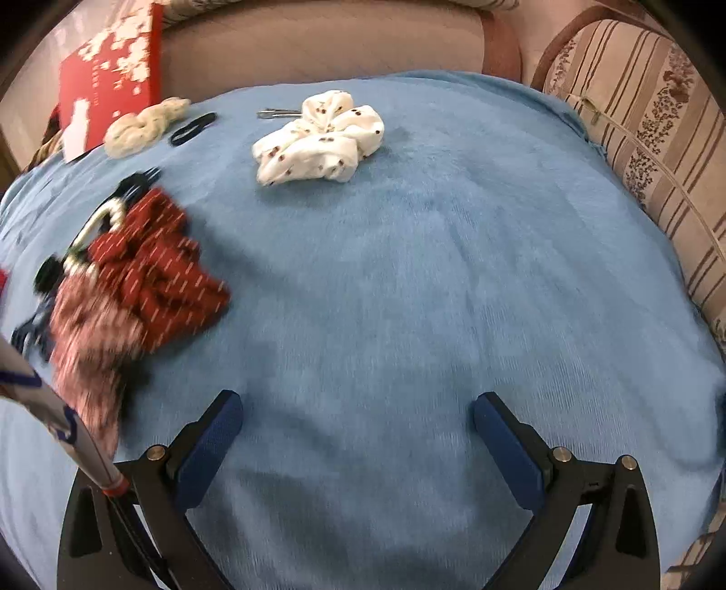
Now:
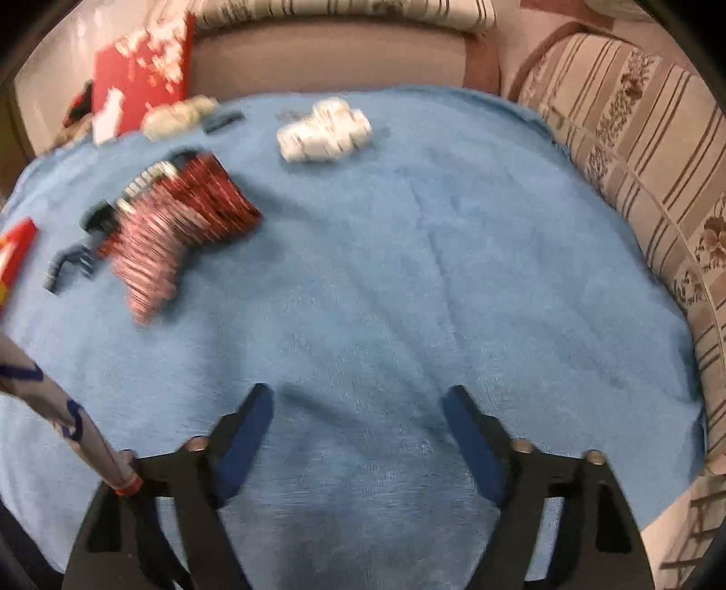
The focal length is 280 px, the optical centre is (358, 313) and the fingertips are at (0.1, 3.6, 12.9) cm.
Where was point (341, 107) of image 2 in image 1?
[342, 103]
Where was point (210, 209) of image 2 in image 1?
[148, 291]
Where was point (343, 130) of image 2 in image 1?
[346, 135]
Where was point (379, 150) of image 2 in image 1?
[396, 159]
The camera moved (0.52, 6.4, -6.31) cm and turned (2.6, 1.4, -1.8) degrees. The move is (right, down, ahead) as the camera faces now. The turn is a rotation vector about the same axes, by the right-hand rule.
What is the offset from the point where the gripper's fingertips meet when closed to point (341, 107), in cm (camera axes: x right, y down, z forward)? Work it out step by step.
In image 1: (342, 103)
Lens distortion: too large to triangulate
Estimated depth ≈ 22.3 cm
Right of the camera ≈ -1.7 cm
Down from the camera ≈ -20.4 cm
Offset = (right, down, depth) - fingertips = (-1.7, -20.4, 22.3) - (0.1, 3.6, 12.9) = (-1.8, -24.0, 9.4) cm
Between the fingers? no
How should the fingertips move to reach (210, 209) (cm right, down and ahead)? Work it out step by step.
In image 1: (148, 291)
Lens distortion: too large to triangulate
Estimated depth ≈ 15.9 cm
Right of the camera ≈ -9.9 cm
Down from the camera ≈ -7.0 cm
Offset = (right, down, depth) - fingertips = (-9.9, -7.0, 15.9) - (0.1, 3.6, 12.9) = (-10.0, -10.6, 3.0) cm
Between the fingers? no
